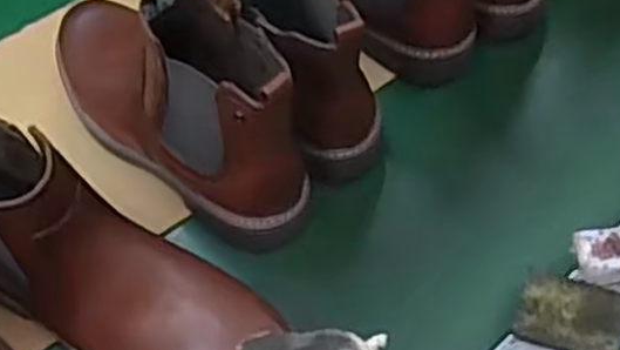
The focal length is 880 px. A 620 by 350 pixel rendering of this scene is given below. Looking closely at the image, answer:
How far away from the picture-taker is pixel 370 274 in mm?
634

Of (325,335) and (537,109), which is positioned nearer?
(325,335)

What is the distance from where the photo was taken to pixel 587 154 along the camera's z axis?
28.30 inches

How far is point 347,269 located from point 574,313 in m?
0.163

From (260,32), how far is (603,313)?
290mm

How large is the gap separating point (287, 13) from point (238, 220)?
0.155 meters

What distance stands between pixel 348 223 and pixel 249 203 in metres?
0.086

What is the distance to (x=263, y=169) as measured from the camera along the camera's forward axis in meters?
0.600

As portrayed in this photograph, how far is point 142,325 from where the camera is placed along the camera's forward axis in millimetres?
558

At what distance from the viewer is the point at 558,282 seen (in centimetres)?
58.3

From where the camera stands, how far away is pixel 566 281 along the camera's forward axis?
1.920ft

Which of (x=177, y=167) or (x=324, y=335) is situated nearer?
(x=324, y=335)

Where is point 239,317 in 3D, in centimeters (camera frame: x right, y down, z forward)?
(-4.5, 9.1, 56.4)

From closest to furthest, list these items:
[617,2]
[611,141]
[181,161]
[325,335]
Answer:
[325,335] → [181,161] → [611,141] → [617,2]

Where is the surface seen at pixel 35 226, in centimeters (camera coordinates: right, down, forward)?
(-16.2, 3.0, 52.6)

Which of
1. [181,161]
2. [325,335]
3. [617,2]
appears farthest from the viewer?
[617,2]

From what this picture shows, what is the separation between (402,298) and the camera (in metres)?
0.618

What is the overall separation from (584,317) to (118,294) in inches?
11.77

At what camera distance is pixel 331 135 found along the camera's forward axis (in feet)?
2.132

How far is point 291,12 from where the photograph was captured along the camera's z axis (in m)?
0.640

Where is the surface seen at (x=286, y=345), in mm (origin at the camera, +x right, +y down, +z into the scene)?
(-13, 92, 478)

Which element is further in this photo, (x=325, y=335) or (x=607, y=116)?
(x=607, y=116)

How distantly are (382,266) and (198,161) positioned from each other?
15.2 centimetres
